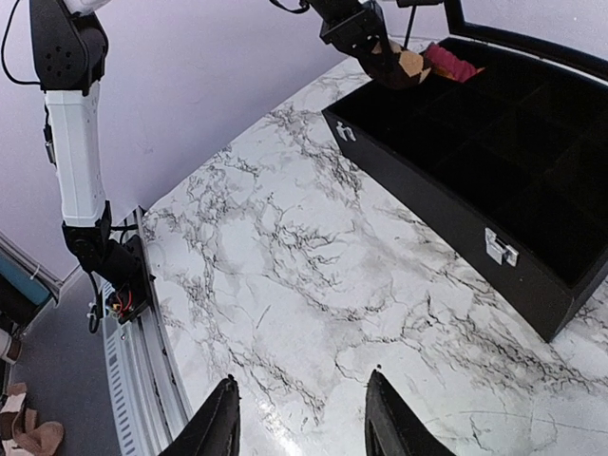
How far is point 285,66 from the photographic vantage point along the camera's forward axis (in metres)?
0.681

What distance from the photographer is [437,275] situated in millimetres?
274

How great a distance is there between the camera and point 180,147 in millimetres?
667

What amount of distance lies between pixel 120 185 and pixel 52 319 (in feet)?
1.114

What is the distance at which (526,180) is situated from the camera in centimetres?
22.9

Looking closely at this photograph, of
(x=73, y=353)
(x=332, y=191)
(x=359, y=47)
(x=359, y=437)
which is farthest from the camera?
(x=73, y=353)

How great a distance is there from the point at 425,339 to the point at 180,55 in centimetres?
64.0

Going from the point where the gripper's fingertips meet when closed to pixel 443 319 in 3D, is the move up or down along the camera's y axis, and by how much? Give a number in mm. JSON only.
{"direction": "down", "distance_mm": 26}

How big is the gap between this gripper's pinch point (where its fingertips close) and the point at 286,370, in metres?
0.205

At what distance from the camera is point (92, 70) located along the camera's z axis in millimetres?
282

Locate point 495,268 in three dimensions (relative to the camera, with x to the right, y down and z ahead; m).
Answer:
(0.153, 0.032, 0.219)

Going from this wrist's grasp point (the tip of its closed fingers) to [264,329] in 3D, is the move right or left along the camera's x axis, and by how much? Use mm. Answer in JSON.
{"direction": "left", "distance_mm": 34}

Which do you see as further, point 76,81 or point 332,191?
point 332,191

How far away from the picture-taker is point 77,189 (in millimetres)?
356

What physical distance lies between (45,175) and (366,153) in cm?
62.2

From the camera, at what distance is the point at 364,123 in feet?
1.343

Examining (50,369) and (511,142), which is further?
(50,369)

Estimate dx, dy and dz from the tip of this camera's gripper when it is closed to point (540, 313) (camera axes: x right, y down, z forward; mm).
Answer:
(171, 10, 88)

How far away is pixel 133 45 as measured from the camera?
20.29 inches

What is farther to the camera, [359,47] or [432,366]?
[359,47]

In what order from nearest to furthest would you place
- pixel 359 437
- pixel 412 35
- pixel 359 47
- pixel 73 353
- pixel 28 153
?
pixel 359 437 < pixel 359 47 < pixel 73 353 < pixel 28 153 < pixel 412 35

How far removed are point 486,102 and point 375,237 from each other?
204 millimetres

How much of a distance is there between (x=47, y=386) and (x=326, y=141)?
2.170ft

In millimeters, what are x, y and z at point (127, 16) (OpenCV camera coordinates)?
(-322, -400, 481)

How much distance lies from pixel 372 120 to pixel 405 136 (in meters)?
0.079

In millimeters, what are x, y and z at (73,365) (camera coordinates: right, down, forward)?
(-375, 234, 429)

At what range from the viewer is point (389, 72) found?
1.193 ft
